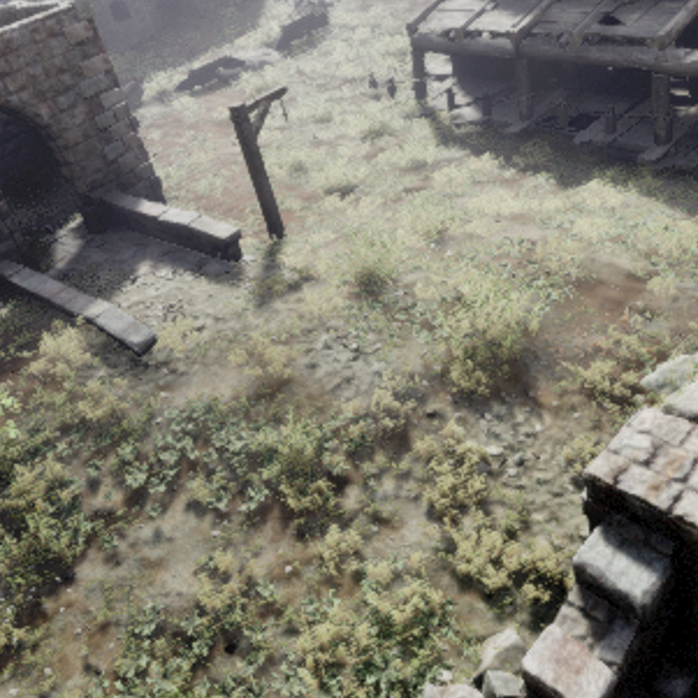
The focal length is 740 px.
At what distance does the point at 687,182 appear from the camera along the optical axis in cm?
1698

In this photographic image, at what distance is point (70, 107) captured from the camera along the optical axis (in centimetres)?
1711

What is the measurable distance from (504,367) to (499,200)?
19.3ft

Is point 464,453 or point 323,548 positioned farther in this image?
point 464,453

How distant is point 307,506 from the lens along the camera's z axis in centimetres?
1092

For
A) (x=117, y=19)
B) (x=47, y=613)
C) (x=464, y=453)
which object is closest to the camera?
(x=47, y=613)

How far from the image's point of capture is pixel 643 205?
1593 cm

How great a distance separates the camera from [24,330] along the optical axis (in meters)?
14.2

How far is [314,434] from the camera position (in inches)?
469

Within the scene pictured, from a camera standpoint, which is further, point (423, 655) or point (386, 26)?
point (386, 26)

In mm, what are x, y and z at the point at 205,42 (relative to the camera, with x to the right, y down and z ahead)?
(-6176, -13165, 30296)

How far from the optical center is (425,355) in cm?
1284

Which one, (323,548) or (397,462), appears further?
(397,462)

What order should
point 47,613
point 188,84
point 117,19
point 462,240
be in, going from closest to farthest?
point 47,613 < point 462,240 < point 188,84 < point 117,19

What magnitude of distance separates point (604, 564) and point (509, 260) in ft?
24.2

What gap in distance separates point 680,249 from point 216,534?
9.96 meters

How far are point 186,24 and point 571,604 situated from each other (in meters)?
30.5

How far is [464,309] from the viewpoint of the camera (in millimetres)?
12709

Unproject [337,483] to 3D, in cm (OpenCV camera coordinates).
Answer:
(-17, 190, 1130)

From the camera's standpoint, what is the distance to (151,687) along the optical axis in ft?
30.4

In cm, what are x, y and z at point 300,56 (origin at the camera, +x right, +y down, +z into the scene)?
(-195, -1172, 2830)

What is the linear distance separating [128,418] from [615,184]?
480 inches

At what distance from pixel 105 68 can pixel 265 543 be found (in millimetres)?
12544
